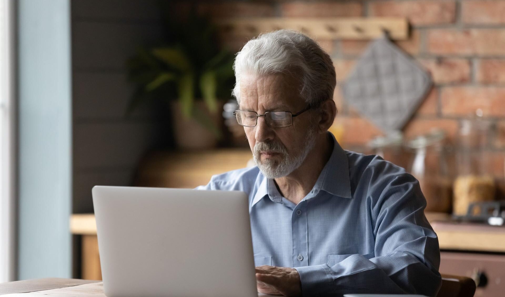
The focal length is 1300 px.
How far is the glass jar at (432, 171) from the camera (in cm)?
556.6
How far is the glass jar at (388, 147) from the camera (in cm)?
565.6
